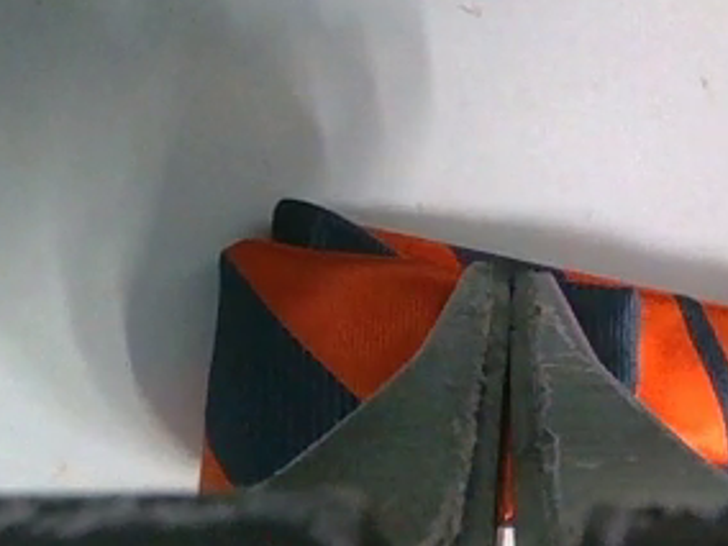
Operator: What's the range from the camera to the spot at (416,283)?
Robot: That's 0.164 m.
Operator: What's the range from the camera to the spot at (237,24)?
Robot: That's 0.167 m.
Operator: What's the range from the camera to the spot at (613,149)?
Robot: That's 0.221 m.
Operator: What's the range from the camera to the spot at (516,152)?
Robot: That's 0.204 m.
Operator: What's the range from the camera to the spot at (544,149)?
Robot: That's 0.208 m.
Operator: What's the range from the camera to the spot at (439,442)?
Robot: That's 0.089 m.
